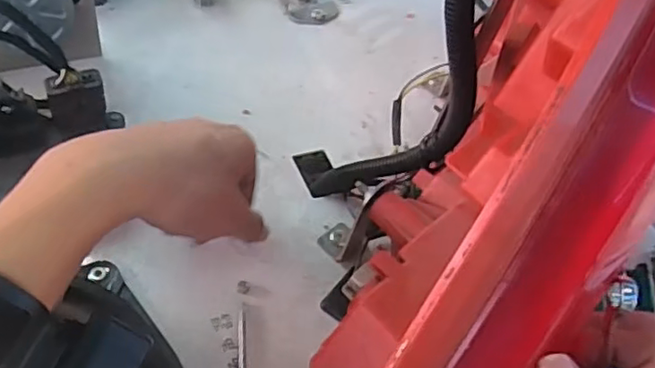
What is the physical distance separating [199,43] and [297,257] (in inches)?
8.55

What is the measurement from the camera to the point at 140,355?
0.850 feet

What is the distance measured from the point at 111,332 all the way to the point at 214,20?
0.34 m

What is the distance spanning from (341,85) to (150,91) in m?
0.15

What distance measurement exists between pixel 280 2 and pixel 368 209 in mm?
277

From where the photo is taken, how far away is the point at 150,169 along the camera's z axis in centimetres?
26.0

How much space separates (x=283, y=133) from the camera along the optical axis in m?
0.45

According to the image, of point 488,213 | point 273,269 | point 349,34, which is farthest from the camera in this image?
point 349,34

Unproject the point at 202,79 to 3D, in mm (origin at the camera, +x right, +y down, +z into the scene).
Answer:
(-99, -83, 470)

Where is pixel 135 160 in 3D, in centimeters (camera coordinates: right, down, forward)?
(-8.4, -1.0, 25.5)

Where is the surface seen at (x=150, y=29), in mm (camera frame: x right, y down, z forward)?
(-150, -130, 498)

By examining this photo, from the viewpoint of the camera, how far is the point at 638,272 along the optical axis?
16.38 inches

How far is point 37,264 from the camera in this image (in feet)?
0.76

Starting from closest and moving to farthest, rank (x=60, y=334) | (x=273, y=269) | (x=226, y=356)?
(x=60, y=334) < (x=226, y=356) < (x=273, y=269)

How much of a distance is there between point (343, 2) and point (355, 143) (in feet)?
0.57

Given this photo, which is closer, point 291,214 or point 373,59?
point 291,214

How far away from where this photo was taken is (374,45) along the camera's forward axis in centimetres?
52.1

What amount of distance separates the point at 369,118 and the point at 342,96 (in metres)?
0.03

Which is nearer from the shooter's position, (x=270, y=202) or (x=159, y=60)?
(x=270, y=202)

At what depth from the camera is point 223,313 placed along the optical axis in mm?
354

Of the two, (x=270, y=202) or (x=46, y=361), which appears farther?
(x=270, y=202)

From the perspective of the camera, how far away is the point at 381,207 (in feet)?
1.12

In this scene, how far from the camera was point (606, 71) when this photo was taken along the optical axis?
22.1 cm
